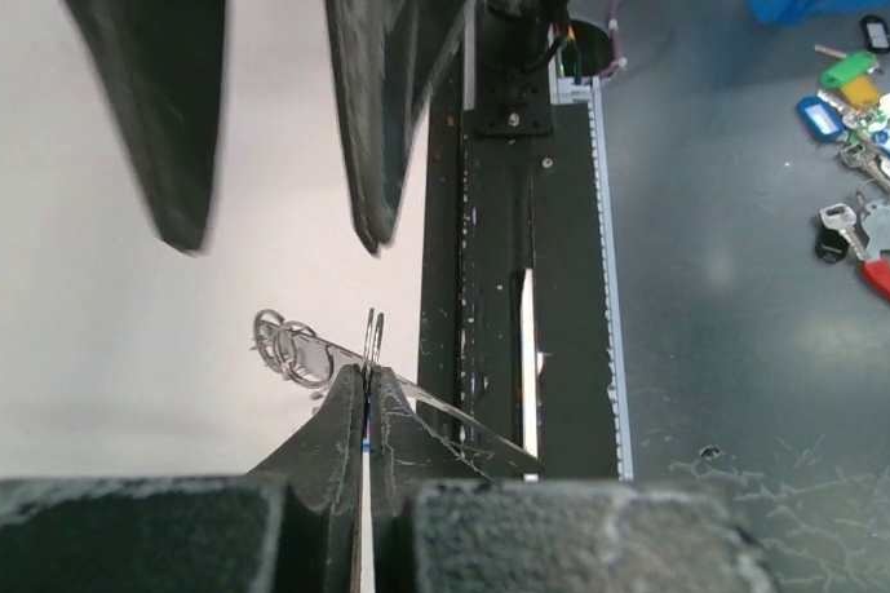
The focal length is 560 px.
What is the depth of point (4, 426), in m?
0.47
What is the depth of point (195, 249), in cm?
11.7
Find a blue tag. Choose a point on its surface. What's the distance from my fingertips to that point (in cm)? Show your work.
Where the fingertips would meet: pixel (367, 378), depth ≈ 14.9 cm
Blue tag: pixel (820, 116), depth ≈ 49.2 cm
Ahead = object depth - fingertip depth = 49.2 - 14.9 = 34.3 cm
Right of the fingertips ≈ 40.2 cm
Down from the fingertips ≈ -19.3 cm
Distance = √(ahead² + right² + down²) = √(34.3² + 40.2² + (-19.3)²) = 56.3 cm
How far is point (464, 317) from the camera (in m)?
0.47
